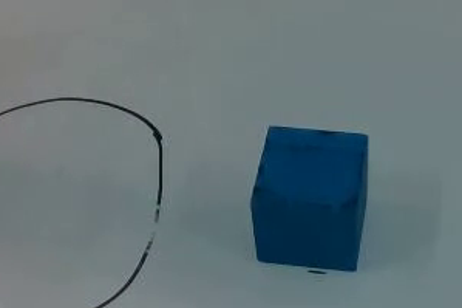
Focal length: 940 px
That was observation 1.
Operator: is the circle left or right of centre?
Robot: left
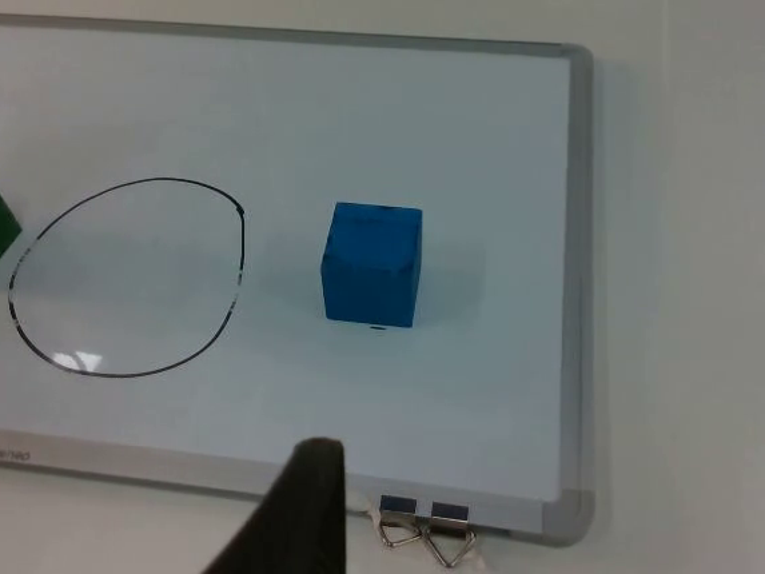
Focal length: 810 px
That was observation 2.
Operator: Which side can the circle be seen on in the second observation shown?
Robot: left
